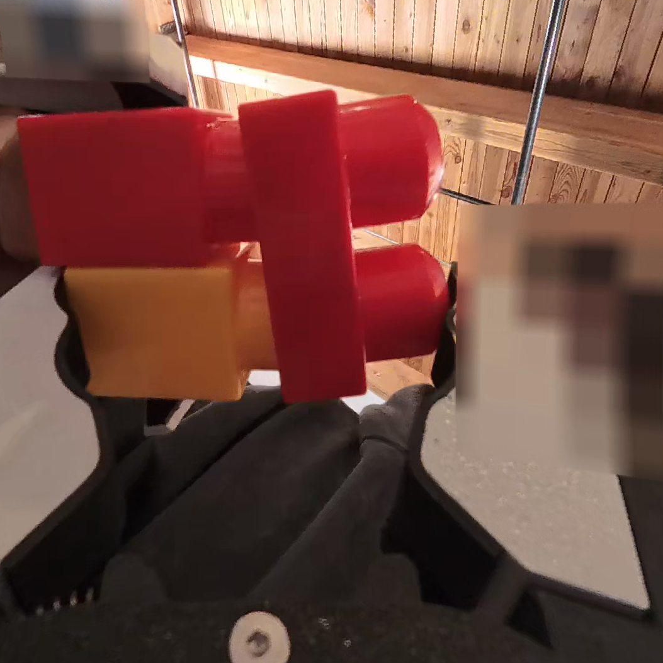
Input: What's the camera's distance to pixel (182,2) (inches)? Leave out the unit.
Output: 145.9
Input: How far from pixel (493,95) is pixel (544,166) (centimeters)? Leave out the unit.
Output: 48.3
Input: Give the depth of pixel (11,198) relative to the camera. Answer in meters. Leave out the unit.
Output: 0.155
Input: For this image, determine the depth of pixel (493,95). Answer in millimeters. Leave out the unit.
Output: 2501
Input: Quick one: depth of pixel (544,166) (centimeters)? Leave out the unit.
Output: 273.4
